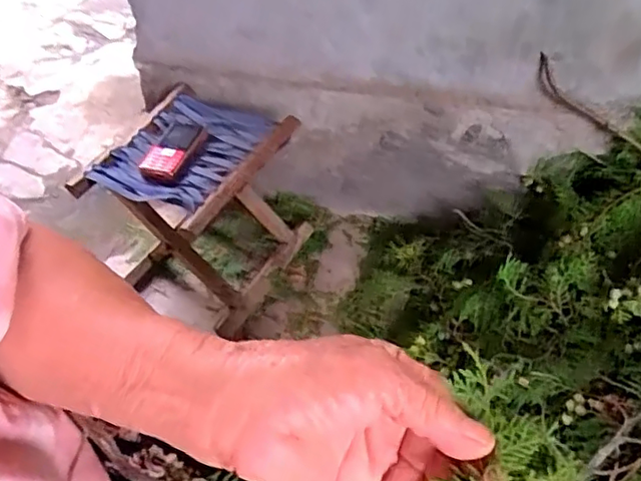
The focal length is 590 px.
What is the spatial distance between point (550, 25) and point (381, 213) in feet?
1.347

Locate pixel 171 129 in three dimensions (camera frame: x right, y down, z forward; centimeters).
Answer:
(-22.1, -16.5, 87.5)

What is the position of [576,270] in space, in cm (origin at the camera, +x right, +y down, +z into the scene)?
(33.1, 3.8, 76.1)

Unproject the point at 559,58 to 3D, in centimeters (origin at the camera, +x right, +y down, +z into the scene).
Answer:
(33.5, -25.5, 82.5)

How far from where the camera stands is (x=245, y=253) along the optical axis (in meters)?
1.028

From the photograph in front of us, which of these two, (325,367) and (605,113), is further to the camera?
(605,113)

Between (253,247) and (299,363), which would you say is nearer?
(299,363)

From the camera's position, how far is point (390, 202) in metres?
1.041

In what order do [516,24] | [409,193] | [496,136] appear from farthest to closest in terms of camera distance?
[409,193]
[496,136]
[516,24]

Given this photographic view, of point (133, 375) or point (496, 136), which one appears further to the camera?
point (496, 136)

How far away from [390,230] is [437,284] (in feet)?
0.523

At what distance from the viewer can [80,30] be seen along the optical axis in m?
1.546

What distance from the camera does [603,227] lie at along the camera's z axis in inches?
32.18

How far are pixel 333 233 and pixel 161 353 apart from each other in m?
0.786

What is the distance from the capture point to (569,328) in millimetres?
757

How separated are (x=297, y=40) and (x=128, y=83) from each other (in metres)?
0.618

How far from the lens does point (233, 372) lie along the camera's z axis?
0.256 m

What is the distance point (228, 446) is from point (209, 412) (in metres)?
0.017

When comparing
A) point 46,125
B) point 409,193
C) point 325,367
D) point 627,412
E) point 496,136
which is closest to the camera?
point 325,367

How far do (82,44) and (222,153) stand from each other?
2.988 ft

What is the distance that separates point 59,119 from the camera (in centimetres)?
129.5

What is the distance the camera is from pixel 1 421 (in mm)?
295

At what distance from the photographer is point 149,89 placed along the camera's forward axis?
99.3 centimetres
